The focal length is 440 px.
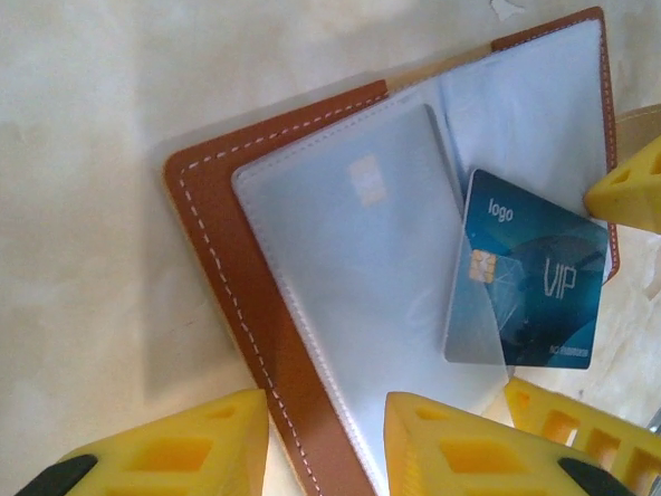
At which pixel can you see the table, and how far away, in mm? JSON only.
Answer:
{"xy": [74, 149], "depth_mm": 77}

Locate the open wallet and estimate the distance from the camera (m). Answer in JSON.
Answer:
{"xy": [230, 238], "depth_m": 0.093}

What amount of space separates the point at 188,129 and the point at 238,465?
63 millimetres

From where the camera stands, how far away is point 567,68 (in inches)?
5.92

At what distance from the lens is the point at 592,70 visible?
0.523ft

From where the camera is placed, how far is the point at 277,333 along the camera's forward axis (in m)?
0.100

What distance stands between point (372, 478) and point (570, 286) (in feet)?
0.308

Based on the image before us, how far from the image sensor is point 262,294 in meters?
0.097

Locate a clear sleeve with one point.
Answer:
(353, 272)

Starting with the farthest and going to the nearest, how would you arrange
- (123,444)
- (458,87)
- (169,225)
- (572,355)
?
(572,355)
(458,87)
(169,225)
(123,444)

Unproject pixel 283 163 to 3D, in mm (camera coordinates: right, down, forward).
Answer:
(-10, -19, 97)

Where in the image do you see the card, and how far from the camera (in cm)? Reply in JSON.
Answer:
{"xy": [537, 277], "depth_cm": 14.1}

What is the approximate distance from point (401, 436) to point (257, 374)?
0.036 m

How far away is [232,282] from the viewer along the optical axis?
0.308ft

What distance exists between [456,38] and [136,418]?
12.6 cm

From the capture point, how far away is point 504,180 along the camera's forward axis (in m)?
0.129

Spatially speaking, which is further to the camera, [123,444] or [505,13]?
[505,13]

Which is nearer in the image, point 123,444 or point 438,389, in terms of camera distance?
point 123,444

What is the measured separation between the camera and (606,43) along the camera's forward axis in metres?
0.169

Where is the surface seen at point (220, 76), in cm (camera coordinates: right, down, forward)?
(-2.3, -3.5, 9.0)

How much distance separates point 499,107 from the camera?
0.425 ft
